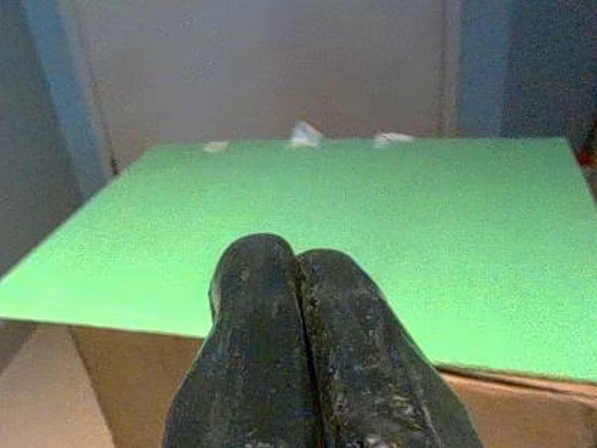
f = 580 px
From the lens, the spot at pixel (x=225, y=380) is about 6.1 centimetres away.
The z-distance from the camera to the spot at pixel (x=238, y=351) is 6.5 centimetres.
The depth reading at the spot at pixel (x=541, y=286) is 50.9 centimetres.
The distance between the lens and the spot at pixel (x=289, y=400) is 6.1 centimetres.
